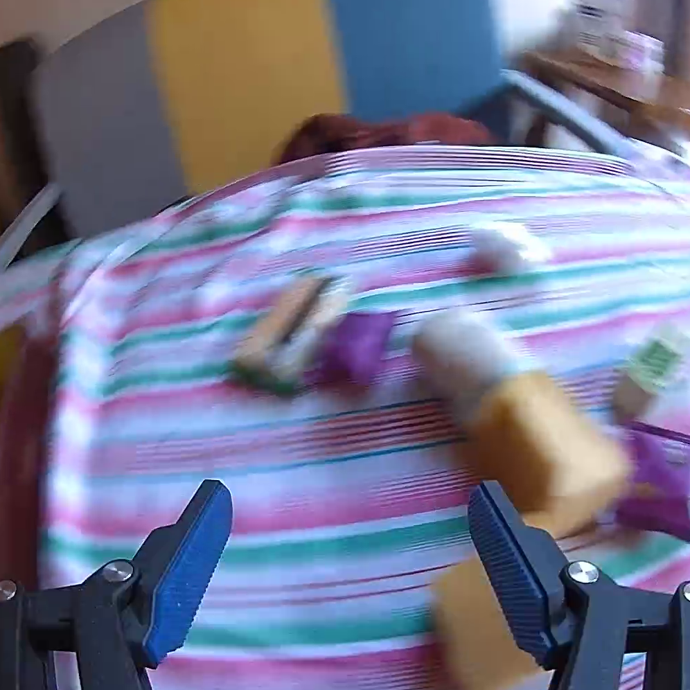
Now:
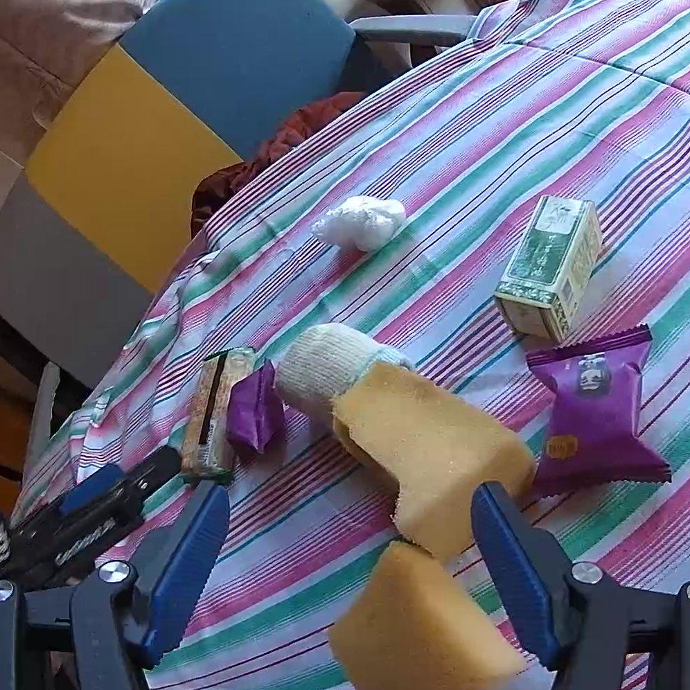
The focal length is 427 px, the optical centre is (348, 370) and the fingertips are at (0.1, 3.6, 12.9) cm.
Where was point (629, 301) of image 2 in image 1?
[689, 418]
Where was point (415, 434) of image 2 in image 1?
[568, 436]
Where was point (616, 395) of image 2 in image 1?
[683, 473]
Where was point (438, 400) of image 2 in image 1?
[581, 419]
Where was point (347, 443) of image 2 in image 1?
[491, 418]
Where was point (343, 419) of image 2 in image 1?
[507, 400]
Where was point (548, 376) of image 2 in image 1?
[644, 440]
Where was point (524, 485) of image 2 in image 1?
[609, 509]
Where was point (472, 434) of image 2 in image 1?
[603, 454]
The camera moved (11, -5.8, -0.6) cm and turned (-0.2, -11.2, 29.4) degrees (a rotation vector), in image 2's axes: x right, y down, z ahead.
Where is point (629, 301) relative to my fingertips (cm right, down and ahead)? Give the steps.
In image 1: (689, 418)
Lens distortion: too large to triangulate
Estimated depth ~ 17.2 cm
Right of the camera ~ 13.6 cm
Down from the camera ~ -3.3 cm
From the fingertips = (right, down, depth) - fingertips = (13.6, -3.3, 17.2) - (0.1, 3.6, 12.9) = (13.5, -6.9, 4.3) cm
Between the fingers? no
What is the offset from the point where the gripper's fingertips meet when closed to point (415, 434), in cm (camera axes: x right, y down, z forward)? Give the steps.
In image 1: (568, 436)
Lens distortion: too large to triangulate
Estimated depth ~ 15.9 cm
Right of the camera = (x - centre x) * depth / focal length = (415 - 348) * 15.9 / 427 = 2.5 cm
Down from the camera = (y - centre y) * depth / focal length = (434 - 370) * 15.9 / 427 = 2.4 cm
From the fingertips = (right, down, depth) - fingertips = (2.5, 2.4, 15.9) - (0.1, 3.6, 12.9) = (2.4, -1.2, 3.0) cm
Between the fingers? no
